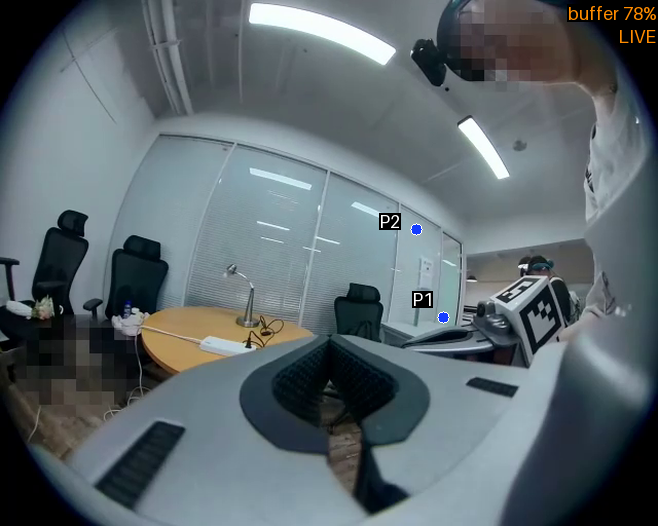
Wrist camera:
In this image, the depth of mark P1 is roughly 7.3 feet.
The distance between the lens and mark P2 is 6.9 feet.
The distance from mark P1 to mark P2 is 5.3 feet.
